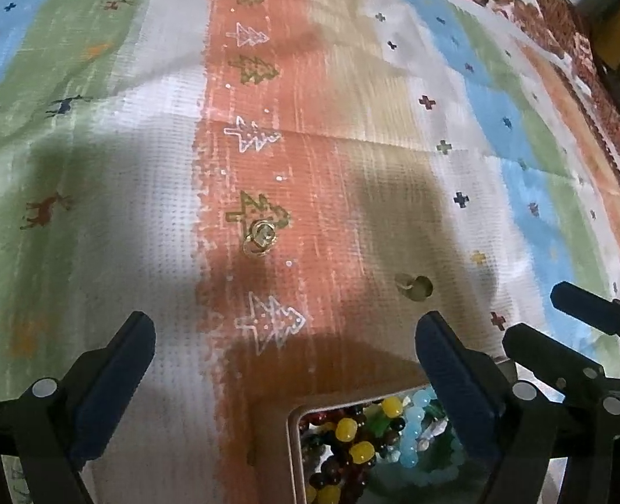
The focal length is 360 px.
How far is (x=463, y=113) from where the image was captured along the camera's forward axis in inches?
14.32

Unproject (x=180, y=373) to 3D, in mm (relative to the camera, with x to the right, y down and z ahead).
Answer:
(-69, 67, 178)

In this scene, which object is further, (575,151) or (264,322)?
(575,151)

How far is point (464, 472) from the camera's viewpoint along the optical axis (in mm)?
212

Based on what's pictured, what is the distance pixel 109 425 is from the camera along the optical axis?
2.94 inches

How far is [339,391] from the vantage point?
0.690ft

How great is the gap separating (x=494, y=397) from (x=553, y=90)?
79.5 cm

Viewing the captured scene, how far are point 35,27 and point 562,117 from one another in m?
0.828

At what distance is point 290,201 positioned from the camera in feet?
0.810

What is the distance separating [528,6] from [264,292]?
106.8 cm

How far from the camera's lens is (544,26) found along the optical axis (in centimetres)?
71.1

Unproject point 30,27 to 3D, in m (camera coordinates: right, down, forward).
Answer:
(-0.268, -0.212, 0.213)

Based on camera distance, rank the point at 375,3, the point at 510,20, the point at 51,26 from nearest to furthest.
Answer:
the point at 51,26
the point at 375,3
the point at 510,20

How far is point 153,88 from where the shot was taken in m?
0.227

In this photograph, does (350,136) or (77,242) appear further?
(350,136)

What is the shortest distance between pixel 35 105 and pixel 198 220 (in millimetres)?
163

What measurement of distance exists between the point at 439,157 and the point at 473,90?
162 mm

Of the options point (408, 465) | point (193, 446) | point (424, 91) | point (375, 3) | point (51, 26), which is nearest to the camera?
point (193, 446)

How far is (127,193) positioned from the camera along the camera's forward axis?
8.03 inches

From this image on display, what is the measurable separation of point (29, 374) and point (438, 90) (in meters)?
0.450

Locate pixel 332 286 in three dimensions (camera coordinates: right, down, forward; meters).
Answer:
(0.015, 0.023, 0.234)

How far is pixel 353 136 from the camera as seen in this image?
292 mm
